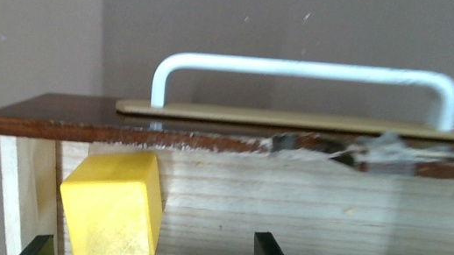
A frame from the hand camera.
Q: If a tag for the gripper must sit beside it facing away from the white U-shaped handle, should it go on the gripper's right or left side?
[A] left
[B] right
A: [A] left
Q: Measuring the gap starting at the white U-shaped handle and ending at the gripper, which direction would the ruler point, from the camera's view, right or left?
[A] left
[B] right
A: [A] left
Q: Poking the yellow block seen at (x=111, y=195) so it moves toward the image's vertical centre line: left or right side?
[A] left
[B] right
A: [A] left
